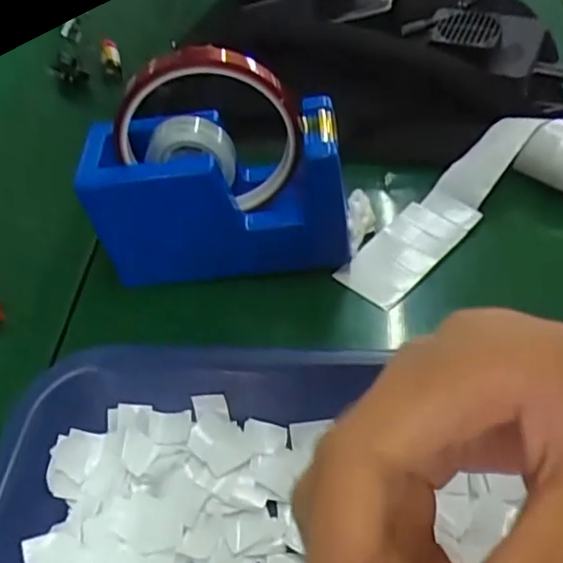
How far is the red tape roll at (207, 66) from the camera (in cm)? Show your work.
Edges: (125, 89), (297, 158)
Real size: about 9.0 cm
Apparent size = sqrt((297 - 125)^2 + (158 - 89)^2) = 185 px
Focal length: about 590 px
Distance from the camera = focal length * real size / apparent size = 590 * 9.0 / 185 = 28.7 cm
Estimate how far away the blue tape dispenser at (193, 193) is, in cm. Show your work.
Edges: (83, 209), (342, 178)
Real size: about 13.8 cm
Apparent size = sqrt((342 - 83)^2 + (209 - 178)^2) = 261 px
Distance from the camera = focal length * real size / apparent size = 590 * 13.8 / 261 = 31.2 cm
